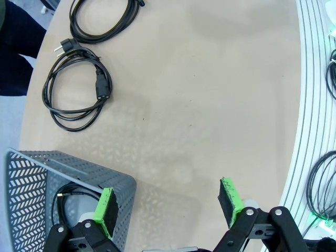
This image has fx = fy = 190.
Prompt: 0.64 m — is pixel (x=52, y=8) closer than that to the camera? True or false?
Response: false

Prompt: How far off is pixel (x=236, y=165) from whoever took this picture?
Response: Its depth is about 0.319 m.

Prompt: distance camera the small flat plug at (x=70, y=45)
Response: I'd estimate 0.330 m.

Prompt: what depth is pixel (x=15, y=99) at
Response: About 1.343 m.

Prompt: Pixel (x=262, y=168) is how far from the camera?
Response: 0.314 m.

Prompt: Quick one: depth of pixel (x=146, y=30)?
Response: Estimated at 0.340 m.

